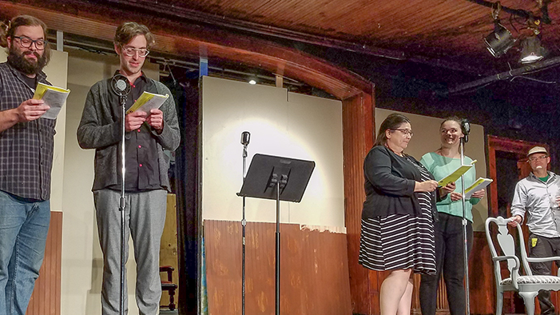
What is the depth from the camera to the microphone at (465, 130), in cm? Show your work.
Edges: (464, 118), (467, 142)
True size across the line of sight ~ 14.7 cm
Size in pixels = sqrt((467 - 464)**2 + (142 - 118)**2) = 24 px
Focal length ~ 610 px
Depth = focal length * true size / size in pixels = 610 * 14.7 / 24 = 373.6 cm
